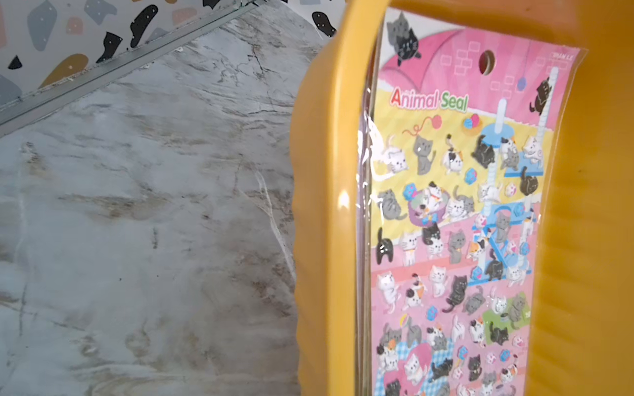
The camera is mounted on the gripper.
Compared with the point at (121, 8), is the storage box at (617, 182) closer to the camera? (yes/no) yes
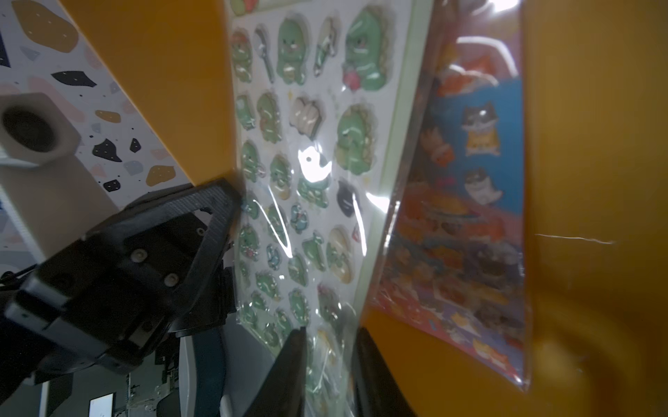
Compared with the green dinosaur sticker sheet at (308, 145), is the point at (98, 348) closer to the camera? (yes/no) no
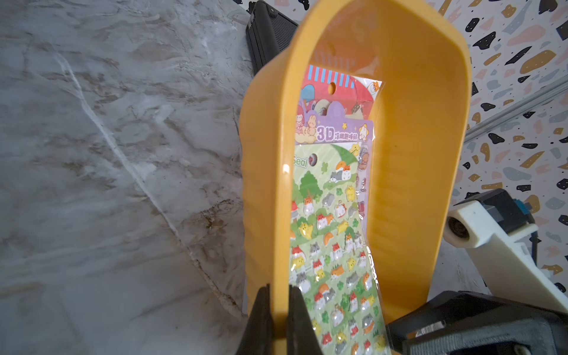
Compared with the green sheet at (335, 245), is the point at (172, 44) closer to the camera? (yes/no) no
